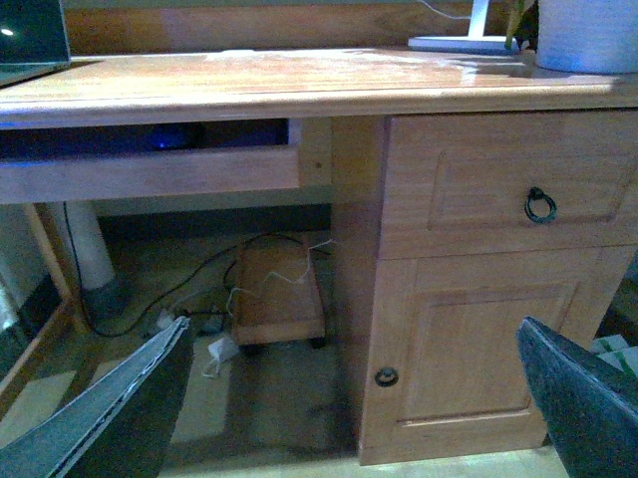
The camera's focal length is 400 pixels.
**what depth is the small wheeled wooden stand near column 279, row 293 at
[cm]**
116.2 centimeters

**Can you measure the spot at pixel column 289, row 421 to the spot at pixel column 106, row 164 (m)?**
0.711 meters

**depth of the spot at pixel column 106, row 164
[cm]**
42.4 centimeters

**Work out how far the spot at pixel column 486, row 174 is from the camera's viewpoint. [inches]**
19.0 inches

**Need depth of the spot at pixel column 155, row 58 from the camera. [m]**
0.721 meters

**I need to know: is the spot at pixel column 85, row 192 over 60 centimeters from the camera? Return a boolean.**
False

